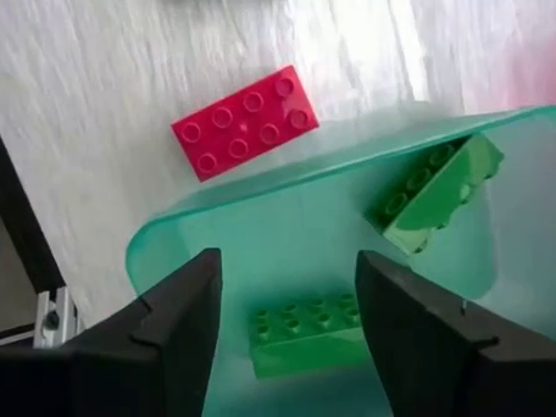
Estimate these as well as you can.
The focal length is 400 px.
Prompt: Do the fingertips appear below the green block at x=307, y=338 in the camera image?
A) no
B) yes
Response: A)

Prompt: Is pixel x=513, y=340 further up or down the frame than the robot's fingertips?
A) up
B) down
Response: B)

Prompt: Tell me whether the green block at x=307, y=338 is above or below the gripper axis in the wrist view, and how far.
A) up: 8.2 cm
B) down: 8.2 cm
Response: B)

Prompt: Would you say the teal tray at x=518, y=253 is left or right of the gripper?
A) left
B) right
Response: B)

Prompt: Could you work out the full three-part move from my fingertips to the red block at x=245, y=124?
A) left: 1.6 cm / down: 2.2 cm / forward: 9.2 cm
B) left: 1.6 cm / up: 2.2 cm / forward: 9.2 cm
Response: B)

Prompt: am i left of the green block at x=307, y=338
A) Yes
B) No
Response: A)

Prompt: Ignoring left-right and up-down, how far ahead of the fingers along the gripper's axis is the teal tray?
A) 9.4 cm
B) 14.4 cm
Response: A)

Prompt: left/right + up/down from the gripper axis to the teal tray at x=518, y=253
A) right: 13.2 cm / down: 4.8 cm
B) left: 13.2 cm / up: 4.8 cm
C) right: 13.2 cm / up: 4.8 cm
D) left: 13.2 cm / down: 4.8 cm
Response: A)

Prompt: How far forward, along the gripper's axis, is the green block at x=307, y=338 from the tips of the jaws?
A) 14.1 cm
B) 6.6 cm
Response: B)

